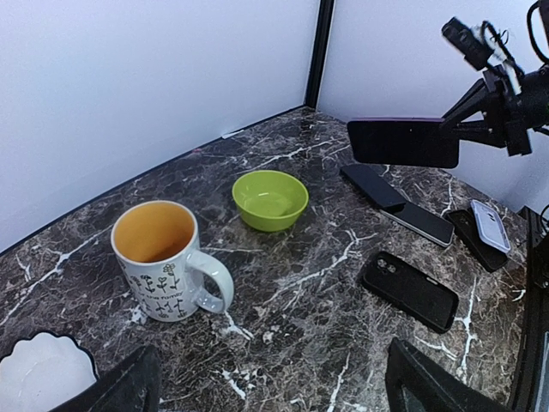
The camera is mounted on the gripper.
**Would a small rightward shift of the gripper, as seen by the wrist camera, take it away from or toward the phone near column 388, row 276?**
toward

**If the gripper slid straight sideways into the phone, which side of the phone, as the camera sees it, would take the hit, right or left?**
left

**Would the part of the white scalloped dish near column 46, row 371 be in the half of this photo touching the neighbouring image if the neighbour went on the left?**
yes

